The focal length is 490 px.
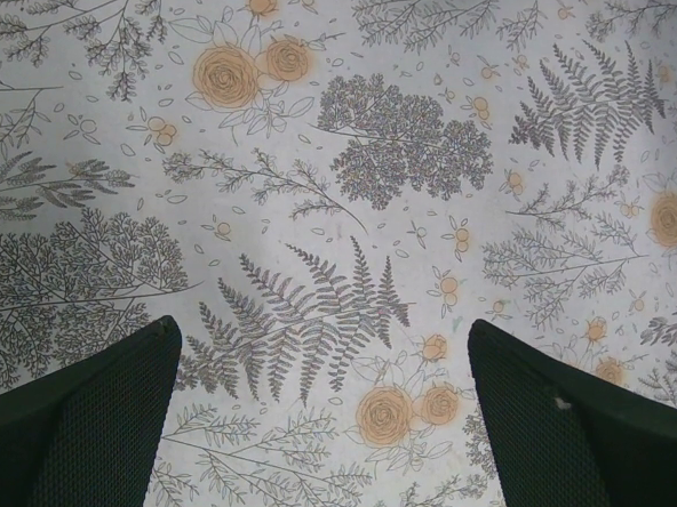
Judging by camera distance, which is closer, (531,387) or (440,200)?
(531,387)

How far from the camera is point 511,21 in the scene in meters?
0.366

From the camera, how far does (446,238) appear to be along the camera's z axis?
0.341 metres

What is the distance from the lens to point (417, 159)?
337 mm

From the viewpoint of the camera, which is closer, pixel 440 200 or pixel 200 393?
pixel 200 393

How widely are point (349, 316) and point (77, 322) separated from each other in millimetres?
159

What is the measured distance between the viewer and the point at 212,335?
0.291 metres

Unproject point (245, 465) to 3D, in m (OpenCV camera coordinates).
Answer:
(-0.056, 0.128, 0.293)

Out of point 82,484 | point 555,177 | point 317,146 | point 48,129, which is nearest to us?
point 82,484

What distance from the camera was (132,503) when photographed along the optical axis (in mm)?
111

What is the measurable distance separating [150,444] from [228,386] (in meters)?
0.172

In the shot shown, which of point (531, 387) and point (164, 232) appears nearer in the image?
point (531, 387)

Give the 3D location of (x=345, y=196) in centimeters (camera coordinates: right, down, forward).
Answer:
(0.5, -3.6, 32.0)

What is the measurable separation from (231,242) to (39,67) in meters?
0.142

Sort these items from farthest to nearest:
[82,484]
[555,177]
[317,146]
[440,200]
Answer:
[555,177], [440,200], [317,146], [82,484]

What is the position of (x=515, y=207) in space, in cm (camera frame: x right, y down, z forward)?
(12.8, -3.3, 35.9)

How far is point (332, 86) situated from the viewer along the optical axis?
321 mm

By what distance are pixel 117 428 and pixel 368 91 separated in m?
0.276

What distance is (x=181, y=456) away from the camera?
28.2cm

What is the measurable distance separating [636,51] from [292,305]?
0.348 metres

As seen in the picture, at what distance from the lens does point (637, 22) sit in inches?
15.90

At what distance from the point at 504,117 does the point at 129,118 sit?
25.5 cm

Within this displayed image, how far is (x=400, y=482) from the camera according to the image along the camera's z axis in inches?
12.69
